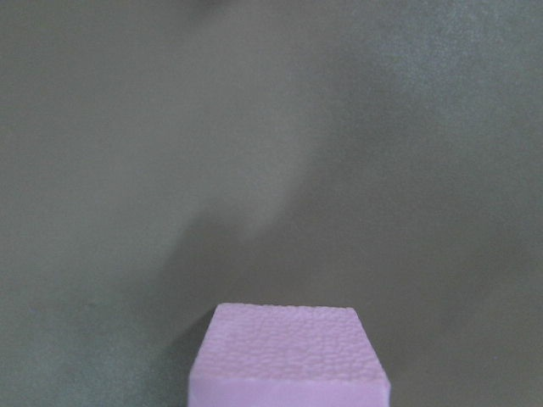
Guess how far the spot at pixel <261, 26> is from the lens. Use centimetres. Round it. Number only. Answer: 17
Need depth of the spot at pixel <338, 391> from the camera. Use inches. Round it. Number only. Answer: 5
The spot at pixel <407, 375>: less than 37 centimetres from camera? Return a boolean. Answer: True
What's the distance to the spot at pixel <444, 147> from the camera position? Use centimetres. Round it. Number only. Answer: 17
